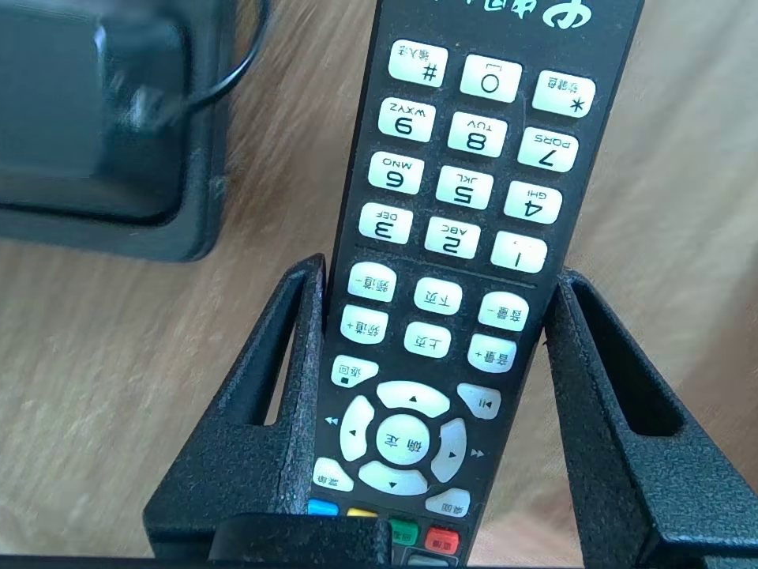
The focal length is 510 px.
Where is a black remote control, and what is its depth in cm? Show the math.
Position in the image: (492, 76)
Edge pixels: (340, 228), (553, 292)
Size in pixels = √((553 − 340)² + (292 − 228)²) = 222 px
True size ≈ 4.8 cm
Distance = focal length × true size ÷ size in pixels = 510 × 4.8 ÷ 222 = 11.0 cm
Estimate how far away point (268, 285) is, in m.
0.18
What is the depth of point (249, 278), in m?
0.18
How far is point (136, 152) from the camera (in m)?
0.14
